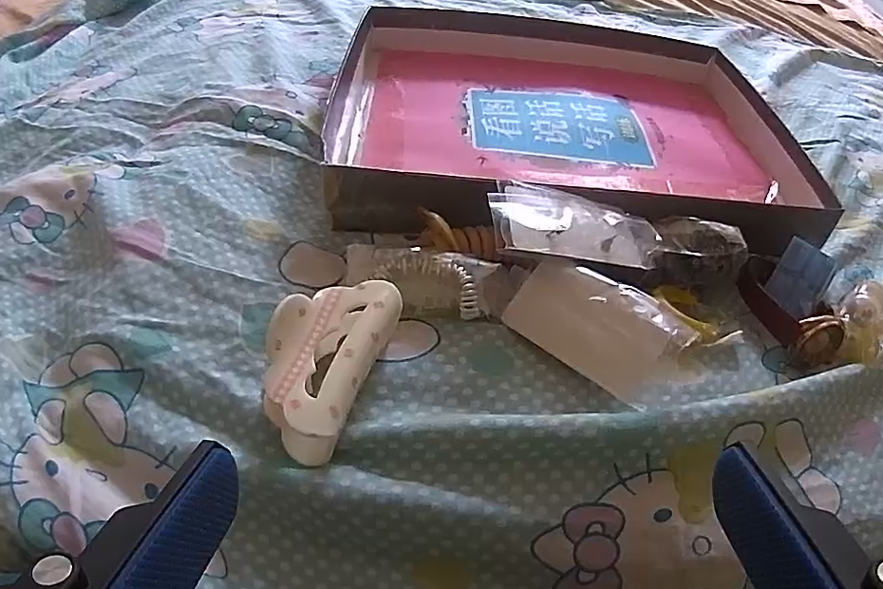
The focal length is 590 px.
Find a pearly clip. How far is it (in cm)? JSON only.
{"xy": [343, 325], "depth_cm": 21.8}
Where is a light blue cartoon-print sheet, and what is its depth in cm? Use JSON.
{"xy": [507, 570], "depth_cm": 19.7}
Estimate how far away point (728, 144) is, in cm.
40.5
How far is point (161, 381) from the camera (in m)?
0.21
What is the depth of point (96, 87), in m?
0.38
